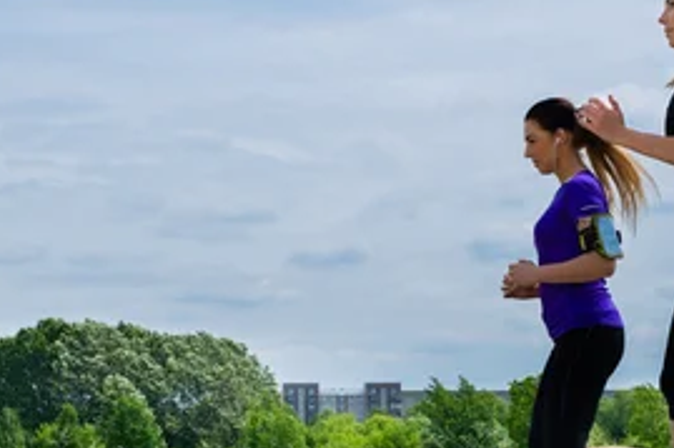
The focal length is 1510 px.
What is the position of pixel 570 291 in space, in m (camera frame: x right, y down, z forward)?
(0.99, 0.29, 6.40)

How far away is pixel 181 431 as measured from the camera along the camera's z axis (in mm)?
72974

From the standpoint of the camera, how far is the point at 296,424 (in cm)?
7329

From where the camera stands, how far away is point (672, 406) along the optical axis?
5.99m

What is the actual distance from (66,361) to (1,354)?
497cm

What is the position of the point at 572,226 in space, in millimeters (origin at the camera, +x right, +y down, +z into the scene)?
(1000, 10, 6378)

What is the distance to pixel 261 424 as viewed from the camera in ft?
229

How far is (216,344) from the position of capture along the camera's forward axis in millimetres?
76766

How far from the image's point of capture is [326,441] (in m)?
77.1

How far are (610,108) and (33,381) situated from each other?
7148cm

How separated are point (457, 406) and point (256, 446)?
45.9 meters

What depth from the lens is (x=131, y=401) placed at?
69254 millimetres

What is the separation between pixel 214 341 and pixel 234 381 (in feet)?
9.91

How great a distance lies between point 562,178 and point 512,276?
0.52m

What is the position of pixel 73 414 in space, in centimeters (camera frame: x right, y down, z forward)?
(-1196, 868, 6945)

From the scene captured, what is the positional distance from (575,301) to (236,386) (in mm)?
68937

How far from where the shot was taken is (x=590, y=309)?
6.37 metres

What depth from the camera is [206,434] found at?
72.3m
